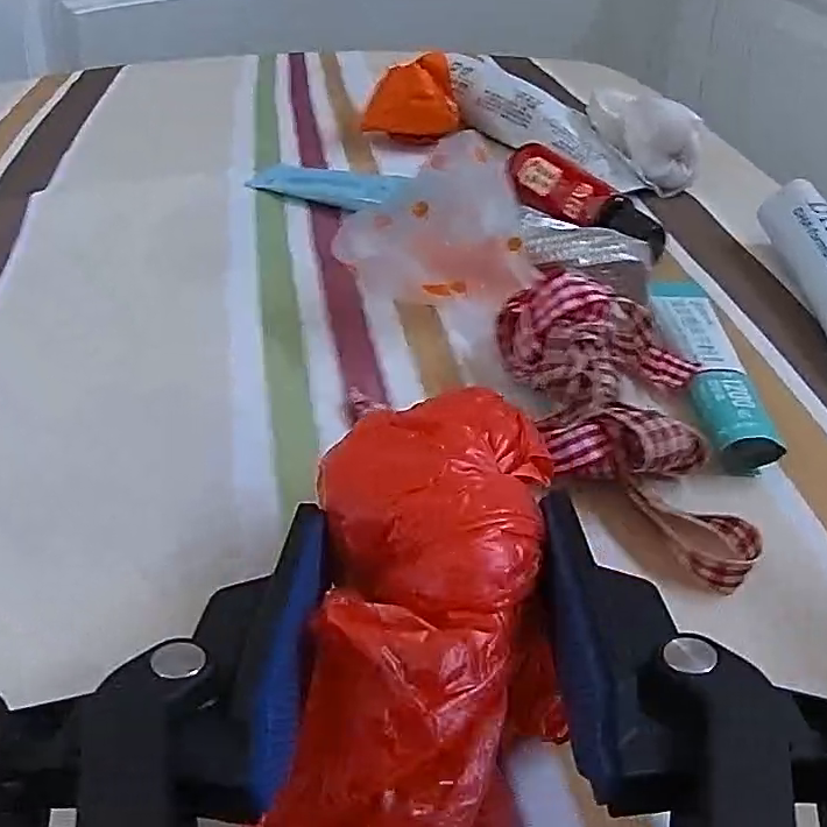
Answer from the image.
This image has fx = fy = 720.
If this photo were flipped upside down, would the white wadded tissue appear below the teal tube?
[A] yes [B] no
A
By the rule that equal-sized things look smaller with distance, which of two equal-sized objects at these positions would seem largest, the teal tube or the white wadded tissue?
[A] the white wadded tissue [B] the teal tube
B
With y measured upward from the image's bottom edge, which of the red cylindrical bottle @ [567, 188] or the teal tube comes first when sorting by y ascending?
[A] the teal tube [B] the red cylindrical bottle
A
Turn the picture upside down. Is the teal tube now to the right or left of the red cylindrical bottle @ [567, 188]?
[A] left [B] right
A
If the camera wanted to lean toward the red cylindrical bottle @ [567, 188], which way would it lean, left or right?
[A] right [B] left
A
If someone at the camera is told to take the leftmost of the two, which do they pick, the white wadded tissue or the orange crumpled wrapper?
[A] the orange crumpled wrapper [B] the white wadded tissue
A
